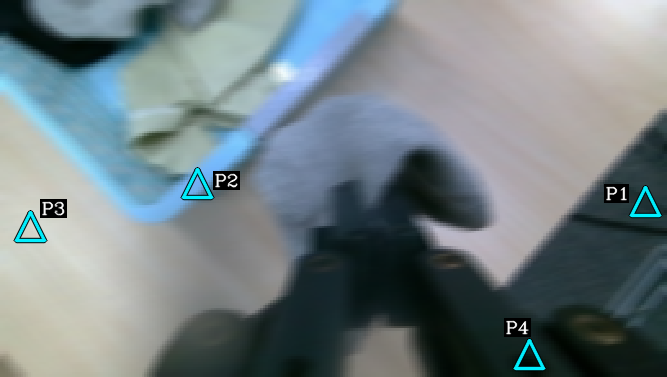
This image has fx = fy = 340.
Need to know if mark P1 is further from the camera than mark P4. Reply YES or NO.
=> YES
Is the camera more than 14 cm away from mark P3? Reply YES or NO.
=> YES
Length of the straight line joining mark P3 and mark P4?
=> 31.1 cm
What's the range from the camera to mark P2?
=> 15.8 cm
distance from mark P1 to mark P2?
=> 113.3 cm
